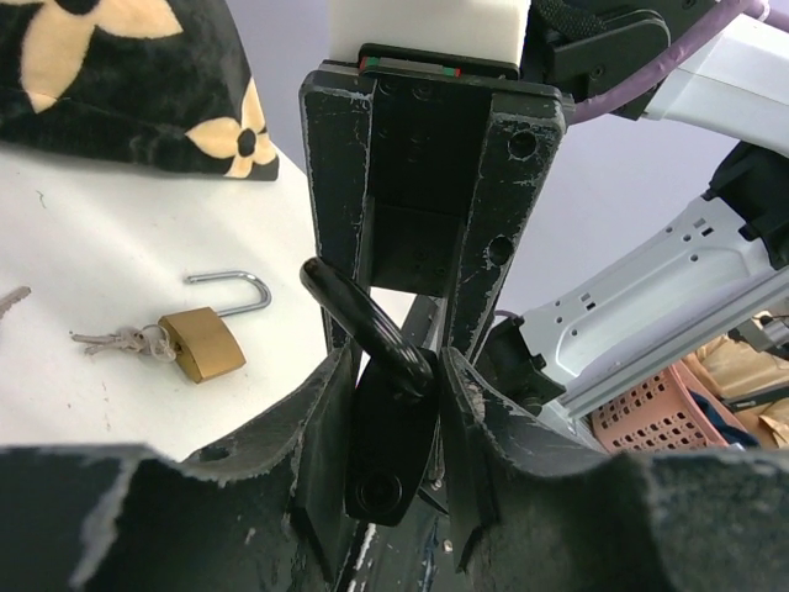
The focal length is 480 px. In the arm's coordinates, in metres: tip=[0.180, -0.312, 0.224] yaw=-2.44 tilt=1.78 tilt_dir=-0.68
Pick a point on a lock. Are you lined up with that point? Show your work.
Lock: pixel (206, 348)
Where the gripper would land if lowered vertically: below the picture
Offset right in the picture ≈ -0.021 m
Offset up in the picture ≈ 0.159 m
Picture right, in the arm's axes = (cos(yaw), sin(yaw)) = (cos(-2.44), sin(-2.44)) = (-0.764, -0.645)
Picture up, in the arm's axes = (-sin(yaw), cos(yaw)) = (0.645, -0.764)
Move = offset right · picture right + offset up · picture up = -0.021 · (-0.764, -0.645) + 0.159 · (0.645, -0.764) = (0.119, -0.108) m
Goal = tip + move = (0.180, -0.312) + (0.119, -0.108) = (0.299, -0.420) m
Distance to move = √(0.119² + (-0.108)²) = 0.161 m
Lined up (within 0.02 m)? 0.161 ≥ 0.02, so no
